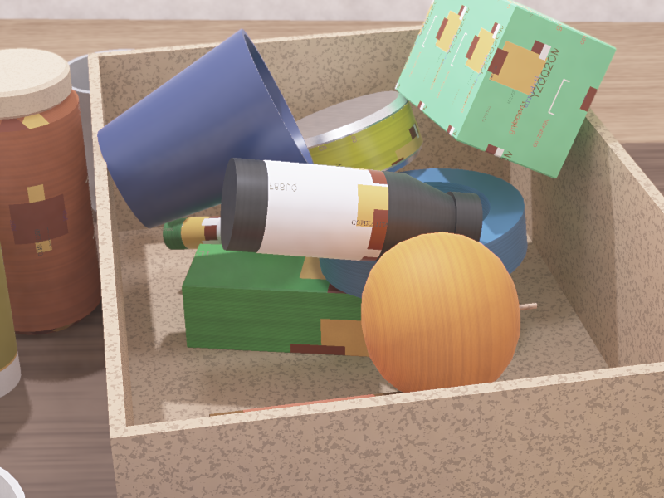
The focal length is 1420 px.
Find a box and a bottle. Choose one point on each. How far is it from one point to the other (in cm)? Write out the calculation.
Box: at (505, 79), depth: about 70.1 cm
Bottle: at (334, 210), depth: about 65.9 cm
Gap across the image: about 10.7 cm
Depth gap = 70.1 - 65.9 = 4.2 cm
Total distance = sqrt(gap across the image^2 + depth gap^2) = sqrt(10.7^2 + 4.2^2) = 11.5 cm
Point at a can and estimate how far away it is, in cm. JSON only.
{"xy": [363, 133], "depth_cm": 77.0}
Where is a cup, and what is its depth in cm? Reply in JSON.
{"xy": [199, 134], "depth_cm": 69.3}
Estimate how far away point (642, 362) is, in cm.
69.2
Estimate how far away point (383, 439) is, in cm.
52.8
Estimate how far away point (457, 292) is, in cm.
61.0
